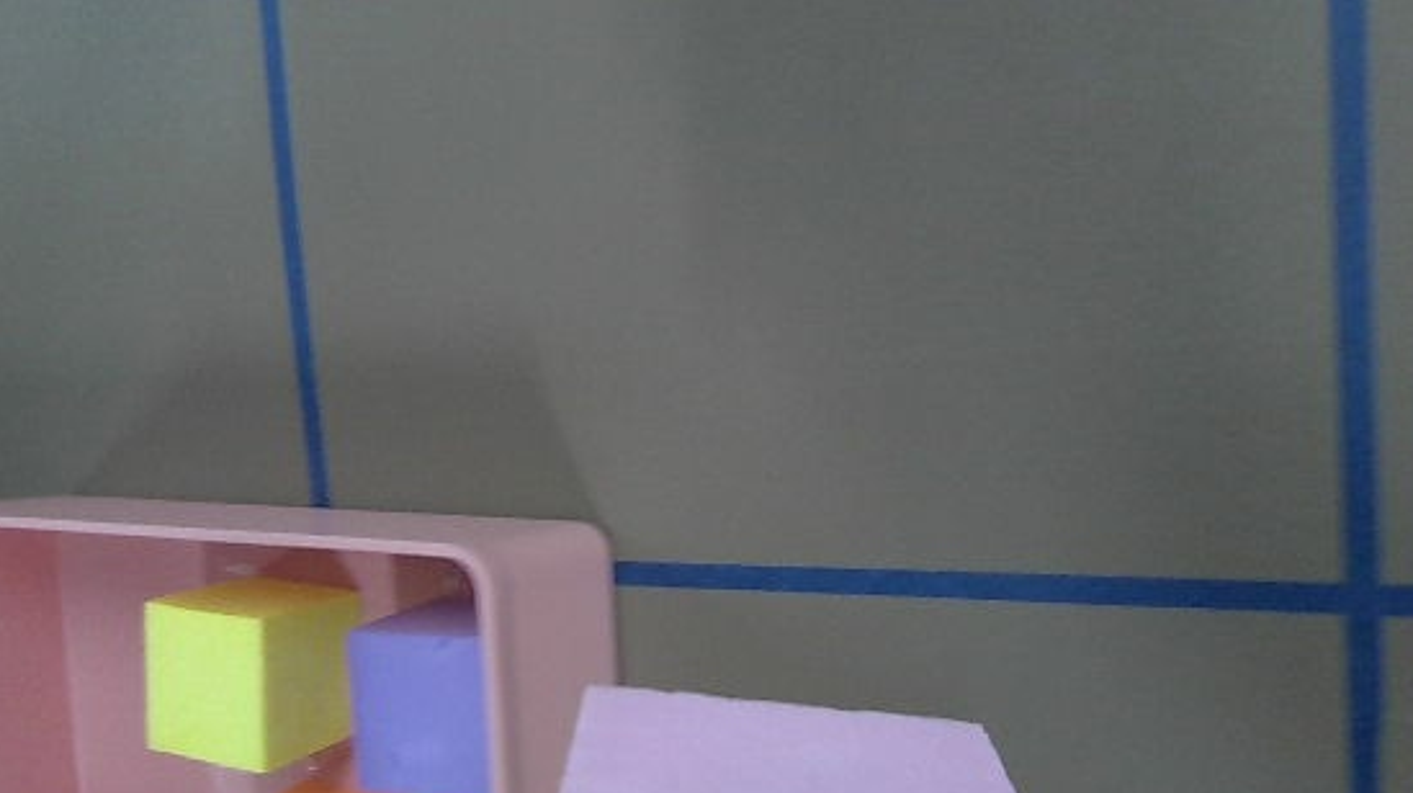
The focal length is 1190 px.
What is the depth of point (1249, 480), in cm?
36.9
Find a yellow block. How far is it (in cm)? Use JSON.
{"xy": [248, 655], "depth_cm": 45.6}
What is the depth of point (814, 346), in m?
0.420
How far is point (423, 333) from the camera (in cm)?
48.5
